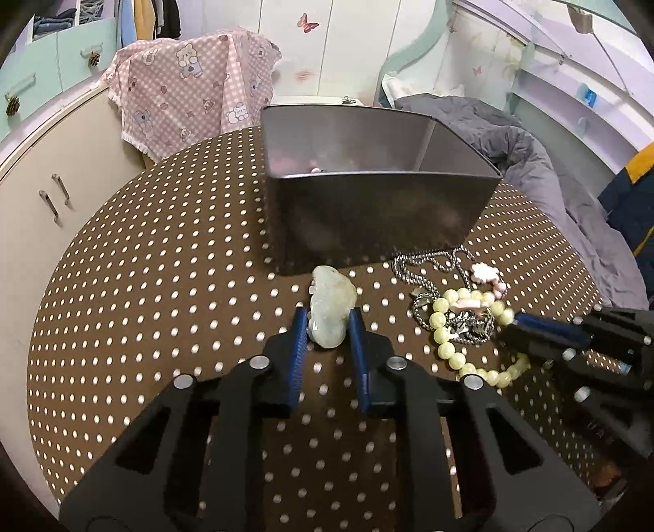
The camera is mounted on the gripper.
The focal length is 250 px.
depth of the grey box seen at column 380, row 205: 12.0 cm.
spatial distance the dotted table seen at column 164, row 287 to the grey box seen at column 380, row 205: 13.2 cm.
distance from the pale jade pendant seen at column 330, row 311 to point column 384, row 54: 167.6 cm.
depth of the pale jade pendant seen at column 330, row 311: 12.1 cm.
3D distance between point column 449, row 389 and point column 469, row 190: 10.9 cm.
